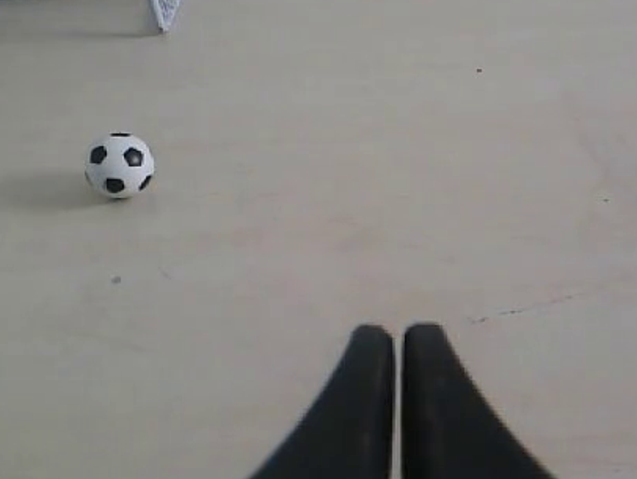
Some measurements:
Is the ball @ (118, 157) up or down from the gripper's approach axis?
Shift down.

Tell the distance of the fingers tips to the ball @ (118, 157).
About 33.1 cm from the ball @ (118, 157).

